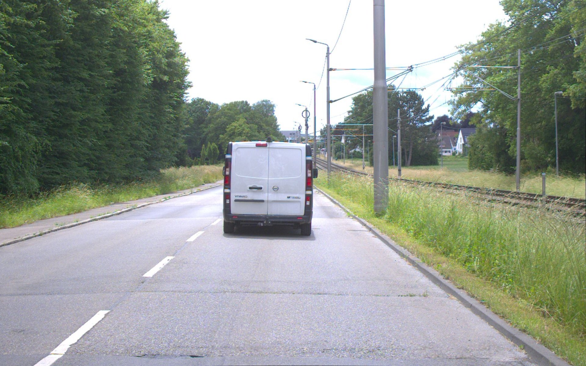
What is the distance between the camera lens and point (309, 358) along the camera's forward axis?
27.4 ft

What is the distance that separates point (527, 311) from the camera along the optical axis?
10.4 metres

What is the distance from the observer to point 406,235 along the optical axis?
69.8 feet

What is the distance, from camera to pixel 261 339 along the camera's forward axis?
9054mm

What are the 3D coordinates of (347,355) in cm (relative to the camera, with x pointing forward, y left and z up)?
(852, -46, -143)

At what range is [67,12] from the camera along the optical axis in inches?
1575

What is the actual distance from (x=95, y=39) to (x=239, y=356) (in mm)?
40575

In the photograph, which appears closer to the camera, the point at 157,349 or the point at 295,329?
the point at 157,349

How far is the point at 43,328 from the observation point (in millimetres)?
9704

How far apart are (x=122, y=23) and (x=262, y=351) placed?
40749 mm

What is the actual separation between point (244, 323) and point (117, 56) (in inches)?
1643

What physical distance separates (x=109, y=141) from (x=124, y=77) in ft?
12.4

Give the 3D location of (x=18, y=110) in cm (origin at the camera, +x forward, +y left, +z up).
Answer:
(3675, 958, 239)

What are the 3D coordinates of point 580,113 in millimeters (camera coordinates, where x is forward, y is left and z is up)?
(67785, -18747, 4206)

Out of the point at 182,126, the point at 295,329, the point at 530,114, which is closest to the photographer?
the point at 295,329

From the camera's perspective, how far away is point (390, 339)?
30.2 ft

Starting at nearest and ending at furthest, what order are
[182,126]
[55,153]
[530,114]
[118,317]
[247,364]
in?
[247,364] < [118,317] < [55,153] < [530,114] < [182,126]

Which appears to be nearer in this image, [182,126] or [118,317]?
[118,317]

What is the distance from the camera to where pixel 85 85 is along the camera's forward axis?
1764 inches

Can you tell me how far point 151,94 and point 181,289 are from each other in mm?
44591

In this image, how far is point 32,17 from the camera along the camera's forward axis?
37.4 m

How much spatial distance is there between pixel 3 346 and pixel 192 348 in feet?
5.45

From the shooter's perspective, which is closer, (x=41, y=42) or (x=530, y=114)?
(x=41, y=42)
